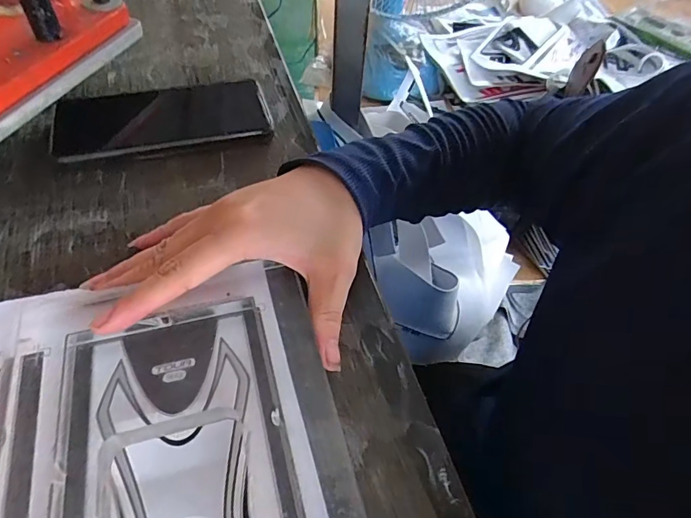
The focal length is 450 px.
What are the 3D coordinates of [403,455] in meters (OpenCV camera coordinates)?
(0.029, 0.099, 0.228)

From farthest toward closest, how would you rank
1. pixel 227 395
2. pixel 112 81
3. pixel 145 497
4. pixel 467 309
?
1. pixel 467 309
2. pixel 112 81
3. pixel 227 395
4. pixel 145 497

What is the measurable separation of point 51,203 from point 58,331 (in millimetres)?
118

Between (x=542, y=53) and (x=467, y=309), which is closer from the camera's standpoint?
(x=467, y=309)

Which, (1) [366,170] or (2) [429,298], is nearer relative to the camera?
(1) [366,170]

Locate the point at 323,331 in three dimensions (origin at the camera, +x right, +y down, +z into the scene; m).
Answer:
(-0.012, 0.039, 0.244)

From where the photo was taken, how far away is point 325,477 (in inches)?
8.34

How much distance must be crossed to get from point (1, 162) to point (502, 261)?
595mm

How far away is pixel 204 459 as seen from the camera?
218 mm

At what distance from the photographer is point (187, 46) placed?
45.1cm

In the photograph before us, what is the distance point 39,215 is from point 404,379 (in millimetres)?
267

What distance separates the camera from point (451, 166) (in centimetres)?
34.3

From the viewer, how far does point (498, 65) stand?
40.29 inches

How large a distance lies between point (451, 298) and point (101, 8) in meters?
0.434

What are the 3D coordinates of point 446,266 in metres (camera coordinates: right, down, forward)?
(0.128, 0.009, 0.569)

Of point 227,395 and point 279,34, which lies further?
point 279,34

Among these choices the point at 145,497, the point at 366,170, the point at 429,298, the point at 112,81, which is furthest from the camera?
the point at 429,298

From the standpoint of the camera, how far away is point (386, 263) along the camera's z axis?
50.1 cm

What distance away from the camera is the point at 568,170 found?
0.344 metres

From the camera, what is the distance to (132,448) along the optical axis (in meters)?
0.217

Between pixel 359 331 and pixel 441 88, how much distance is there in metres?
0.890

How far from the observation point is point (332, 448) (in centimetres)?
22.1

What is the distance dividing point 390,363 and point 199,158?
0.706 ft
